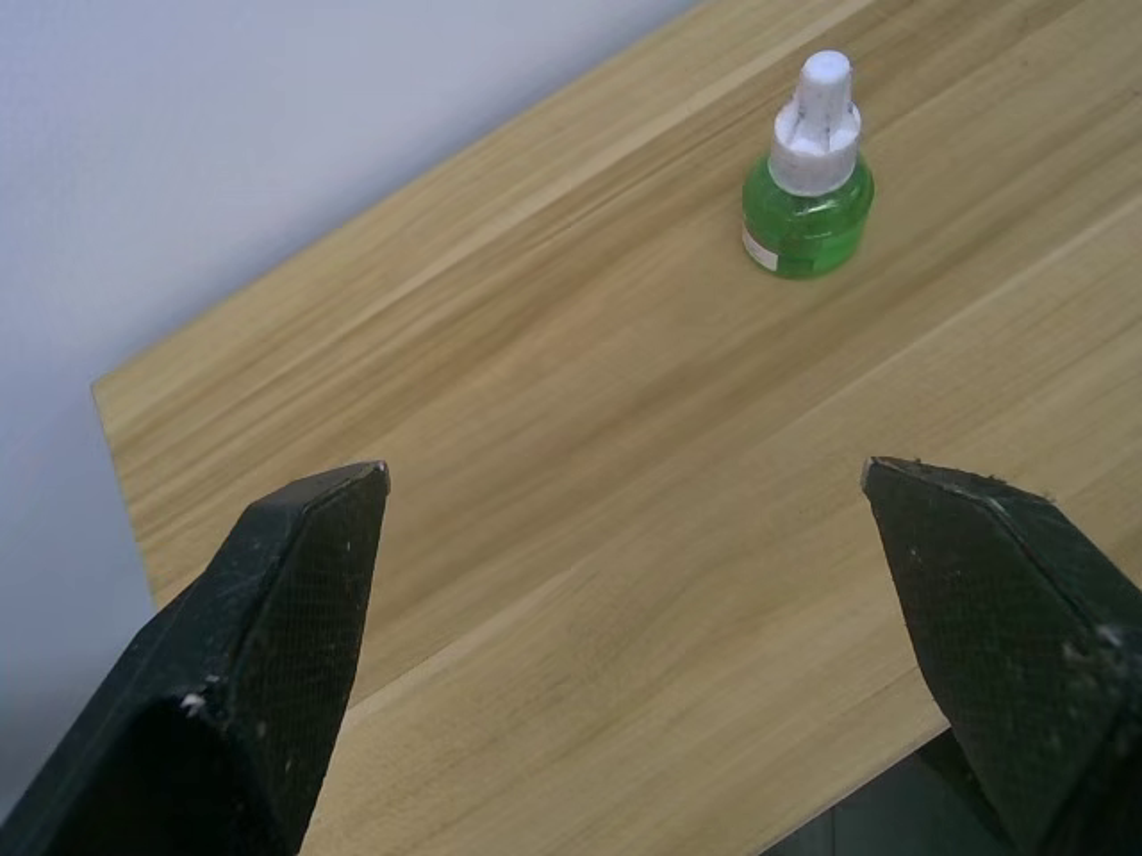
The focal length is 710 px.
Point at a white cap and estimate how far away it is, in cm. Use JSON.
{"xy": [814, 150], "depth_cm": 20.2}
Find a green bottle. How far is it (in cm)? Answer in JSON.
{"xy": [807, 197], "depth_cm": 21.7}
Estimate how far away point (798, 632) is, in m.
0.215
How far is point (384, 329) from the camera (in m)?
0.304
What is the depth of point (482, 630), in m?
0.237
